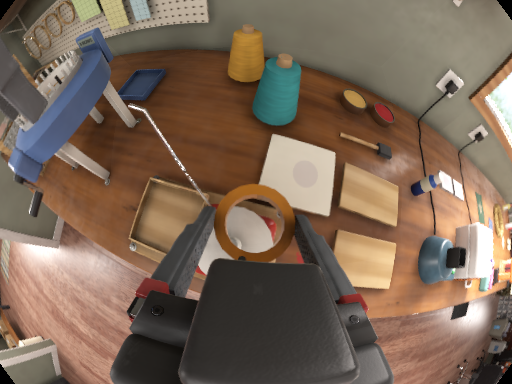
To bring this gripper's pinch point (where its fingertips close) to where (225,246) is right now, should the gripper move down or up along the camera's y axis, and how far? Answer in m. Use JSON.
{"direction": "down", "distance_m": 0.021}

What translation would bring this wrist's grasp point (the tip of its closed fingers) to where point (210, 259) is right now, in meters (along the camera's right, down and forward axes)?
(-0.054, 0.057, 0.043)

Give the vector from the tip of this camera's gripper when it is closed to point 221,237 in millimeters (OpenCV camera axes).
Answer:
(-28, 14, -14)

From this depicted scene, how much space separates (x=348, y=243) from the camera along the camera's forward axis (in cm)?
30.5

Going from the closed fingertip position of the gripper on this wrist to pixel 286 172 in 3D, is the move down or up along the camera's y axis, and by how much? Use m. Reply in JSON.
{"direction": "up", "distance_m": 0.061}

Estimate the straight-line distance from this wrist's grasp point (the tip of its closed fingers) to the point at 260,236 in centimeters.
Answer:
6.4

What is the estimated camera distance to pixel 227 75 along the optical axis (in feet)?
1.410

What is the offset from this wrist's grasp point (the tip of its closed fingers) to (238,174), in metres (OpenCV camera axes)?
(-0.032, -0.057, 0.177)

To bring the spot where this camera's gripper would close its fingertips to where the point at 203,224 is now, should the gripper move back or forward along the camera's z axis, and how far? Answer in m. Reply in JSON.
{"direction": "back", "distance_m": 0.037}

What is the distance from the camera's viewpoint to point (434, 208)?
0.354 meters

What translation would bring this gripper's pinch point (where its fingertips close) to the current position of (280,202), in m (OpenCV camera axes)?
(0.023, -0.015, -0.001)

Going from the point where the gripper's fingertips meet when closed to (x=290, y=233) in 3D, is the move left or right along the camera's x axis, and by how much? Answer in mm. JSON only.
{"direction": "right", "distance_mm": 31}

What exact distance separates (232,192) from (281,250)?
0.067m

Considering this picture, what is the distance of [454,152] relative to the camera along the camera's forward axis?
1.449 ft

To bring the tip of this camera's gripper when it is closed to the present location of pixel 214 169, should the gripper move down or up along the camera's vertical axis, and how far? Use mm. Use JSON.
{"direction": "up", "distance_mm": 67}

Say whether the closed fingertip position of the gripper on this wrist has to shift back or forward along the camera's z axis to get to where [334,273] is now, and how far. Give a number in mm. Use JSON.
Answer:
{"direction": "back", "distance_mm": 79}

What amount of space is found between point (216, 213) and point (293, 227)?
0.225ft

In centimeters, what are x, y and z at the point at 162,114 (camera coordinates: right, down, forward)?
(-22.4, -18.6, 38.0)

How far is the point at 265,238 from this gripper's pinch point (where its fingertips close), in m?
0.066

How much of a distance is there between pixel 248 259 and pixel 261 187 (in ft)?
0.213
